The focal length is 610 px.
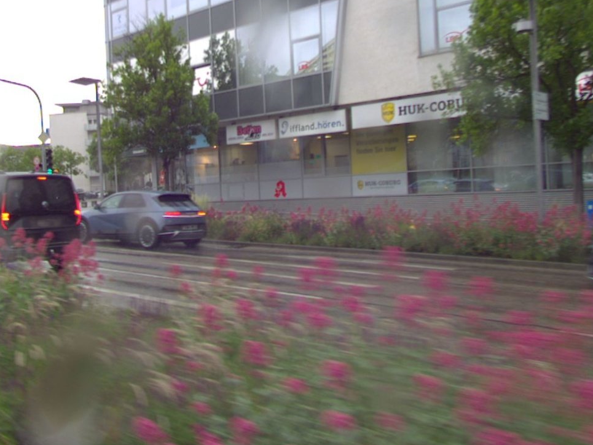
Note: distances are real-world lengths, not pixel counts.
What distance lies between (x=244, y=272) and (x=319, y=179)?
18.8 m

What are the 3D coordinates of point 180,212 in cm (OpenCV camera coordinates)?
(-303, -25, 1580)

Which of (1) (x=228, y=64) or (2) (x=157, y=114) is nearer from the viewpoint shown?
(2) (x=157, y=114)

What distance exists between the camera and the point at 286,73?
91.1ft

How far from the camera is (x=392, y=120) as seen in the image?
82.8 ft

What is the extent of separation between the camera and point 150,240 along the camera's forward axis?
16.2 metres

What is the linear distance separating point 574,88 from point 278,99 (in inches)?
506

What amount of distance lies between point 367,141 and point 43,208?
19385 millimetres

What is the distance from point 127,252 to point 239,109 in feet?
51.9

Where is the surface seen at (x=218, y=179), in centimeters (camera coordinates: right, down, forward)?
(-424, -223, 3289)

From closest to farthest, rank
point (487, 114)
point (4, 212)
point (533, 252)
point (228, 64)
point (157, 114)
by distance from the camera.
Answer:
1. point (4, 212)
2. point (533, 252)
3. point (487, 114)
4. point (157, 114)
5. point (228, 64)

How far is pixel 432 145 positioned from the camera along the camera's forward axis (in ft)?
85.8

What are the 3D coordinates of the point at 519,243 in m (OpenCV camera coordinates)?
(4.61, 0.41, 13.82)

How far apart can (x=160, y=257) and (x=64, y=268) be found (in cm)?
261

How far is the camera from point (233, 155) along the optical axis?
3341 cm

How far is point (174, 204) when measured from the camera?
626 inches

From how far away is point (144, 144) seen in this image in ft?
92.4

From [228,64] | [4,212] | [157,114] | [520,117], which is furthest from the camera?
[228,64]

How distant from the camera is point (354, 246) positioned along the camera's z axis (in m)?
15.8

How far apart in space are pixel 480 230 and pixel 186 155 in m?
22.8

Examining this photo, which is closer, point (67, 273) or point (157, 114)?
point (67, 273)

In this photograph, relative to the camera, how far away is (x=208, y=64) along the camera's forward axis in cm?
3039
